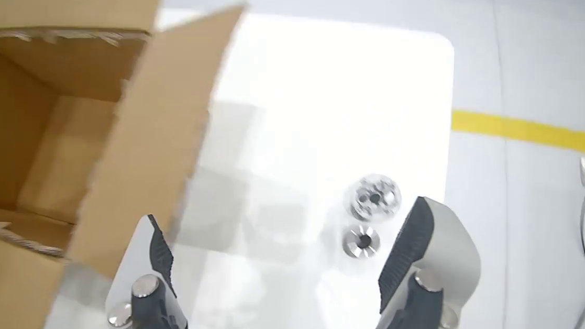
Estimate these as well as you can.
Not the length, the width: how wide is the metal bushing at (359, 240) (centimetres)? 5.0 cm
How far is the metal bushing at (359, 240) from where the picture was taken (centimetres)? 34.3 cm
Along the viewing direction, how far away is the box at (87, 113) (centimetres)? 41.3 cm
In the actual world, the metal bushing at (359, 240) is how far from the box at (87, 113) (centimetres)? 48.5 cm
